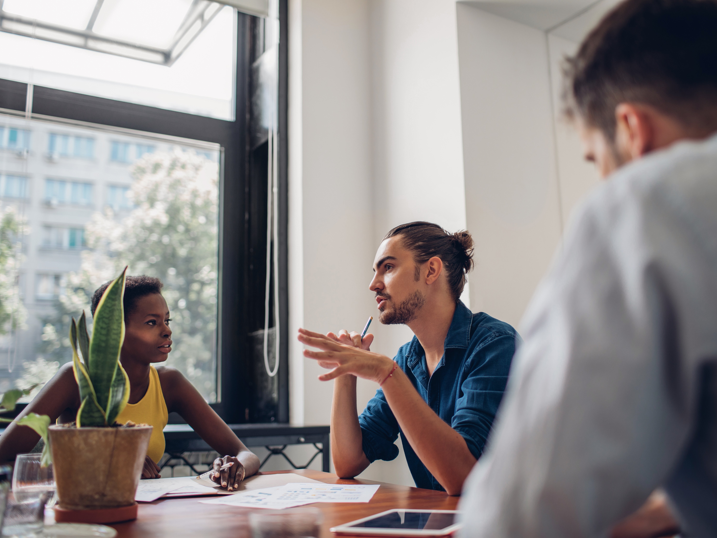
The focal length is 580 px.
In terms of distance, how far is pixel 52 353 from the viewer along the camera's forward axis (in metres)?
2.25

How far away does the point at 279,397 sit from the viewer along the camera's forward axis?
8.05 feet

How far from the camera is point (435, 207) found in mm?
2284

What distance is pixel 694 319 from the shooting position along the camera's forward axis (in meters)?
0.33

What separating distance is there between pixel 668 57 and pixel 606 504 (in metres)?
0.35

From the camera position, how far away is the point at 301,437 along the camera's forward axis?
85.9 inches

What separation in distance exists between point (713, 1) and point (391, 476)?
7.15 ft

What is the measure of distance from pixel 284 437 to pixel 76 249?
114cm

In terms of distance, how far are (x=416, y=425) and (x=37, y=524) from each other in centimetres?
70

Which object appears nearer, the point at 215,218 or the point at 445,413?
the point at 445,413

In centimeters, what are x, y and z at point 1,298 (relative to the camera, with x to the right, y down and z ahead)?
(-132, 11, 214)

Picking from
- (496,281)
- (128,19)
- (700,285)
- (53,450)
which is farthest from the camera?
(128,19)

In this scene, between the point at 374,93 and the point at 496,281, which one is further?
the point at 374,93

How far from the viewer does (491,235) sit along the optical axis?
7.13 ft

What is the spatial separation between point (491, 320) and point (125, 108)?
6.07 feet

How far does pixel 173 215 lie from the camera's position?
8.48ft

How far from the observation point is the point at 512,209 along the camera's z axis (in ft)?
7.36

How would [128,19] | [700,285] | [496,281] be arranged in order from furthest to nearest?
1. [128,19]
2. [496,281]
3. [700,285]

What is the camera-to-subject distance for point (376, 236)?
2644 mm

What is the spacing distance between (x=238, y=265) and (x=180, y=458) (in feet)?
3.03

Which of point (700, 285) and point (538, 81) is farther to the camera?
point (538, 81)

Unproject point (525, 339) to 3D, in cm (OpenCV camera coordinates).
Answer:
(11, 5, 40)

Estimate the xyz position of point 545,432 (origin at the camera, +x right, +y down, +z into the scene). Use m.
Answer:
(0.11, 0.10, 0.35)
